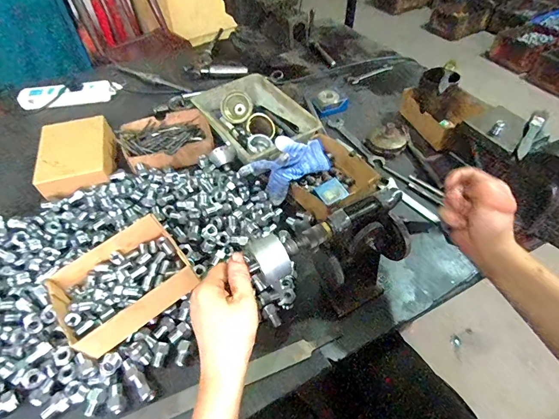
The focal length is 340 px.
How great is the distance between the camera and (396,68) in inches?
36.21

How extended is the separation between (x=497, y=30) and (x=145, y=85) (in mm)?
2301

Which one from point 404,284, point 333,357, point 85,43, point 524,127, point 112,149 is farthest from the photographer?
point 85,43

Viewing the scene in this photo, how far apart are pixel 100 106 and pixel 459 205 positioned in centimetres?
84.1

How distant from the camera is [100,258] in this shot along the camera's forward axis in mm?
477

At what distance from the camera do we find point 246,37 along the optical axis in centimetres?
102.5

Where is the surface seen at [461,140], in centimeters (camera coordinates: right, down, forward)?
(33.2, -12.6, 62.7)

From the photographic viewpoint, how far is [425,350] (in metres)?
1.09

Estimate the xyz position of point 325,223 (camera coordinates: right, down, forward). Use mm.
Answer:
(50, 16, 378)

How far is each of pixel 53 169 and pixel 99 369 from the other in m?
0.38

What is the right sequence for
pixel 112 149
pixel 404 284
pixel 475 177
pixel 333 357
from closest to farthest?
pixel 475 177 → pixel 333 357 → pixel 404 284 → pixel 112 149

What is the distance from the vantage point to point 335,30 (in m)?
1.10

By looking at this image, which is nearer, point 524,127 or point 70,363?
point 70,363

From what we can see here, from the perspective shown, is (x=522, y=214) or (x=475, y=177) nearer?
(x=475, y=177)

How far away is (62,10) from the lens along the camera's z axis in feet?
5.30

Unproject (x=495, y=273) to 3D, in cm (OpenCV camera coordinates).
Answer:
(24.6, 7.2, 39.1)

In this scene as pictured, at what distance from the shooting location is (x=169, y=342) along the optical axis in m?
0.44

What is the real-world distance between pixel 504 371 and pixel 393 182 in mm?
773

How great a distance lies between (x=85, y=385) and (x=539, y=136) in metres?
0.77

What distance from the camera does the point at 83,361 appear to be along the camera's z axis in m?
0.41

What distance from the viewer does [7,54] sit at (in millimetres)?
1676

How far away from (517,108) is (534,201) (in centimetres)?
221.6

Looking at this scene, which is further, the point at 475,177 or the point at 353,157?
the point at 353,157
